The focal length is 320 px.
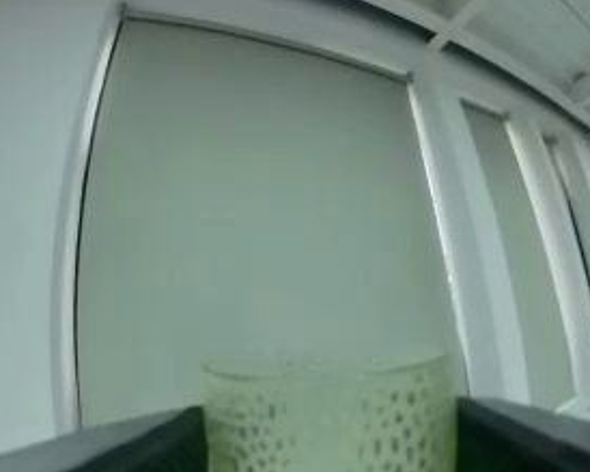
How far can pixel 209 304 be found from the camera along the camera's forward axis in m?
1.092

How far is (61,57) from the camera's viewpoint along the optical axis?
98.1cm

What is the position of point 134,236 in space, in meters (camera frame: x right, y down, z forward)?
(-0.556, -0.003, 1.066)

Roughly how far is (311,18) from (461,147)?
1.097 m

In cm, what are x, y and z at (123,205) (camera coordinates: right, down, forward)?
(-60.6, -11.0, 108.1)

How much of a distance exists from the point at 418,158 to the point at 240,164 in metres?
1.051

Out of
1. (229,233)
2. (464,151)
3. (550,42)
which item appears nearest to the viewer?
(229,233)

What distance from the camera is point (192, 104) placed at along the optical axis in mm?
1312

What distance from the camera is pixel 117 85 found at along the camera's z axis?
1.208 meters

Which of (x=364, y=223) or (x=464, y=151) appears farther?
(x=464, y=151)

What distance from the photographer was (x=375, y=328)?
1308 mm

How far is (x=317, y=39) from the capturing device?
166.8cm

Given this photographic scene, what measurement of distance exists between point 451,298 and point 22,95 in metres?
2.018

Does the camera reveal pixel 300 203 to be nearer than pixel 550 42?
Yes

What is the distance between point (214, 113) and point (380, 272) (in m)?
1.006

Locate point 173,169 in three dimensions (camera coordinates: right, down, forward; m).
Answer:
(-0.464, -0.256, 1.193)

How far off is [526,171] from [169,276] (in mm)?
2657

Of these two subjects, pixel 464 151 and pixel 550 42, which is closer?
pixel 464 151

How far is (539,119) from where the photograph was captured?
247.6 centimetres

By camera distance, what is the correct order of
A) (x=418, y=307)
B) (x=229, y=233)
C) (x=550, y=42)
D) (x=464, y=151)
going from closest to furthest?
(x=229, y=233) → (x=418, y=307) → (x=464, y=151) → (x=550, y=42)

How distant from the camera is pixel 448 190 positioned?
1.643m

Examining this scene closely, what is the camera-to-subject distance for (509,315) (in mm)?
1484

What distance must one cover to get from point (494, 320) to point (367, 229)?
780 mm
